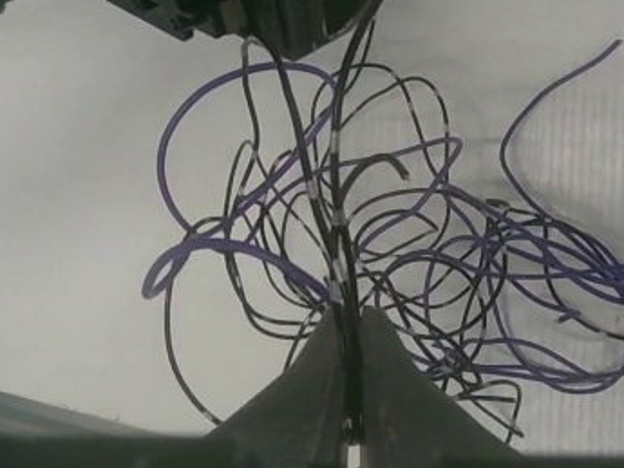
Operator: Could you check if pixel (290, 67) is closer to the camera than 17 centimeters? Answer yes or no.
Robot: No.
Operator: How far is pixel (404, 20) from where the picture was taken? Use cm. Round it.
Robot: Roughly 28 centimeters.
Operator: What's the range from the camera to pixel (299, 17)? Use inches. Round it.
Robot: Roughly 7 inches.
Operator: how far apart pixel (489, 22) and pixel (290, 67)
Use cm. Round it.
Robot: Roughly 9 centimeters.
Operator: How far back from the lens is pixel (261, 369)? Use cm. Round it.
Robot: Roughly 32 centimeters.
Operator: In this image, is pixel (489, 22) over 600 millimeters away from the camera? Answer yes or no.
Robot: No.
